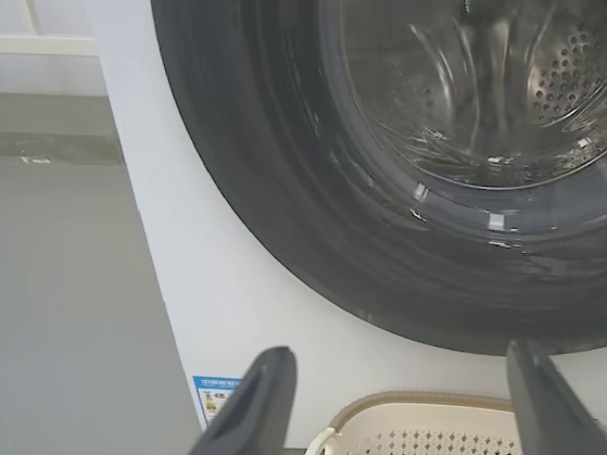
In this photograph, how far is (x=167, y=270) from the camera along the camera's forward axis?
19.24 inches

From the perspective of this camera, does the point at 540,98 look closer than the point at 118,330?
Yes

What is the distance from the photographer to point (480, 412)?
1.648 ft

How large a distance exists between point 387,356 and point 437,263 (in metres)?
0.137

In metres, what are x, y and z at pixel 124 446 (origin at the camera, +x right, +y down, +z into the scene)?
(-0.205, 0.255, 0.659)

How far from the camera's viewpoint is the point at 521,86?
15.91 inches

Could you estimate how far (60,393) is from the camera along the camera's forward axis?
29.11 inches

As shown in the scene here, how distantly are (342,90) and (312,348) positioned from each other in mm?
245

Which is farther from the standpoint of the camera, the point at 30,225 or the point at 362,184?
the point at 30,225

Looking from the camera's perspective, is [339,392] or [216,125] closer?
[216,125]

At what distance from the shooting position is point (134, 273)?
95.4cm

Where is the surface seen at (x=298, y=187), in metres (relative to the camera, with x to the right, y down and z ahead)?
(-0.003, -0.029, 0.401)

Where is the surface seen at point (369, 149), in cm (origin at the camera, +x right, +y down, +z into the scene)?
(5.1, -6.1, 42.4)

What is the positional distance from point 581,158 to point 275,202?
252 mm

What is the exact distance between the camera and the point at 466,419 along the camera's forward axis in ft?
1.671

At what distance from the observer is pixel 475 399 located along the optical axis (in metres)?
0.506

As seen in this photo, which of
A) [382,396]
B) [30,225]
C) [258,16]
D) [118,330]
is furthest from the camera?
[30,225]

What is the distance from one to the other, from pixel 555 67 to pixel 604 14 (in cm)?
4.9

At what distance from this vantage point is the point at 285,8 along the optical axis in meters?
0.355

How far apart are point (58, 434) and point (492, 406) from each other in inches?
20.07

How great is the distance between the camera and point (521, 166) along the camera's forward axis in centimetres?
43.1

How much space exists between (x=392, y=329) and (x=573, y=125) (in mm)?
225

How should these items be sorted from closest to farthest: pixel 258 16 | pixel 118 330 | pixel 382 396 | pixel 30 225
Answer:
1. pixel 258 16
2. pixel 382 396
3. pixel 118 330
4. pixel 30 225
